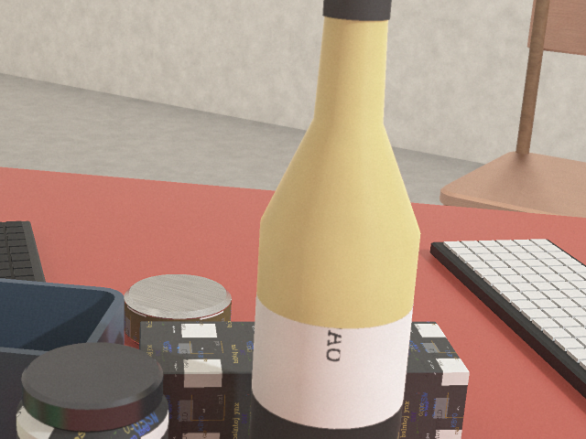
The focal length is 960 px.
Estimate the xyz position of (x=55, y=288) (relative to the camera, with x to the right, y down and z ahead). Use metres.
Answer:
(-0.160, 0.047, 0.642)

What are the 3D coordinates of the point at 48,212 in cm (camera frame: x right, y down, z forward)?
(-26.7, -0.7, 103.6)

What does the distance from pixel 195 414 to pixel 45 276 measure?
1.154 feet

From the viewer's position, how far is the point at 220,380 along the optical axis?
0.55 m

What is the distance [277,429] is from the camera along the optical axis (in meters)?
0.46

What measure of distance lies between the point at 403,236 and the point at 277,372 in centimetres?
8.7

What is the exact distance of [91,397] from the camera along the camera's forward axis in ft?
1.43

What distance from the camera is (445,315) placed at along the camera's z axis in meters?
0.83

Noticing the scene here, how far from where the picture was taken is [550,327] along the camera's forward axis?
78.2cm

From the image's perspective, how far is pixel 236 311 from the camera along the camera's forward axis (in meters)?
0.81

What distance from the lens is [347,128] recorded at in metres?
0.43

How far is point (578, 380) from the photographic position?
709 millimetres

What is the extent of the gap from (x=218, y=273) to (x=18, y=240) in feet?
0.63

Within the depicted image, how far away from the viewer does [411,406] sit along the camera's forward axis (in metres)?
0.58

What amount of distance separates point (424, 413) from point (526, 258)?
39.3cm

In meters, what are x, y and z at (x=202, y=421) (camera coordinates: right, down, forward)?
(-0.053, 0.118, 0.561)
